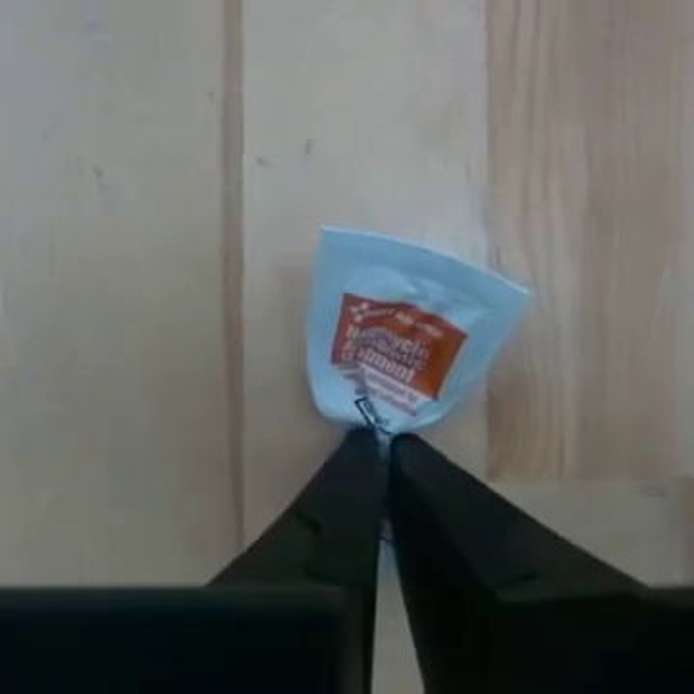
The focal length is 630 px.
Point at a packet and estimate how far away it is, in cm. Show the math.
Position in the image: (415, 315)
Edge pixels: (385, 434), (429, 250)
Size in the image = √((429 - 385)² + (434 - 250)²) = 189 px
Real size ≈ 3.0 cm
Distance from the camera = focal length × real size / size in the image = 630 × 3.0 / 189 = 10.0 cm
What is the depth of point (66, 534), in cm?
10.2
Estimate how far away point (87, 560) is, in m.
0.102
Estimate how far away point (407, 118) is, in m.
0.105
